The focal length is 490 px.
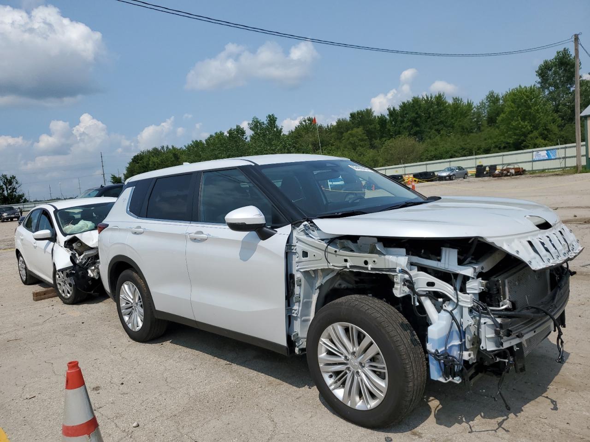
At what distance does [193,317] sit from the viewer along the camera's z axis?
4621 mm

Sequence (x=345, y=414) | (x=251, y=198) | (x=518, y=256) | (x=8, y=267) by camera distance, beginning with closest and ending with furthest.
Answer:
1. (x=518, y=256)
2. (x=345, y=414)
3. (x=251, y=198)
4. (x=8, y=267)

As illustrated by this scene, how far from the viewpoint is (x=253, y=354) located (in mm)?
4957

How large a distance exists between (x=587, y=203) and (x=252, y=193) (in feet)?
48.3

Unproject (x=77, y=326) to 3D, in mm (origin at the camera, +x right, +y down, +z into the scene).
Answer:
(-2918, 1411, 6539)

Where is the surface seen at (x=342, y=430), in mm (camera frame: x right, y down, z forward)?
(325, 1440, 3355)

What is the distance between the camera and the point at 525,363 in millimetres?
4223

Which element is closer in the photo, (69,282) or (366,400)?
(366,400)

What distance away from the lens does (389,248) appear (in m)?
3.33

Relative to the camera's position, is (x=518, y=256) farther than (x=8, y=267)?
No

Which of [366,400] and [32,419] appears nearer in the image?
[366,400]

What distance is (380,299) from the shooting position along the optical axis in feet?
11.3

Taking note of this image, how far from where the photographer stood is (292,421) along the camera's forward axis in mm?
3553

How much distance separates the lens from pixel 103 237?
5867 millimetres

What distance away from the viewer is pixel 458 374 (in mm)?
3004

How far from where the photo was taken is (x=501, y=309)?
2982mm

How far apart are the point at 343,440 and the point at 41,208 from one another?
25.5 feet

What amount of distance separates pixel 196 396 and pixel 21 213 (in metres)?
47.4

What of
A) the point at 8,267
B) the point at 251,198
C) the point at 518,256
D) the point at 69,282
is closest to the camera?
the point at 518,256

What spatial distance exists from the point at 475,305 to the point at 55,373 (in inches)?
164

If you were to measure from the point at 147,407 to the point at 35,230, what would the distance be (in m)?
6.22

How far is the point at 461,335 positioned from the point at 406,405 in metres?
0.57

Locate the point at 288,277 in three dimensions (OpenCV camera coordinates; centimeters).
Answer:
(-5, 43, 369)
